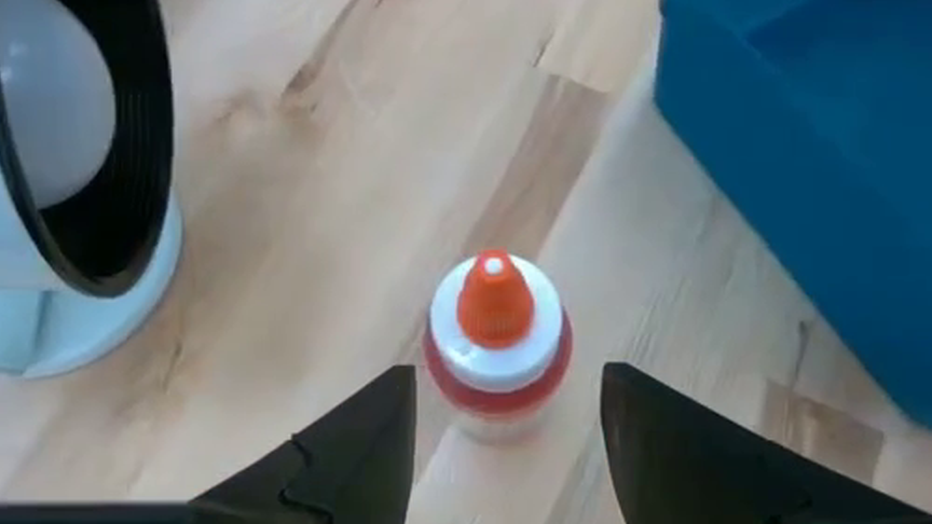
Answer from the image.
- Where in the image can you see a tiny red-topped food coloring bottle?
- (494, 344)
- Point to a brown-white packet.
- not in the image
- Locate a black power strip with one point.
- black power strip not visible
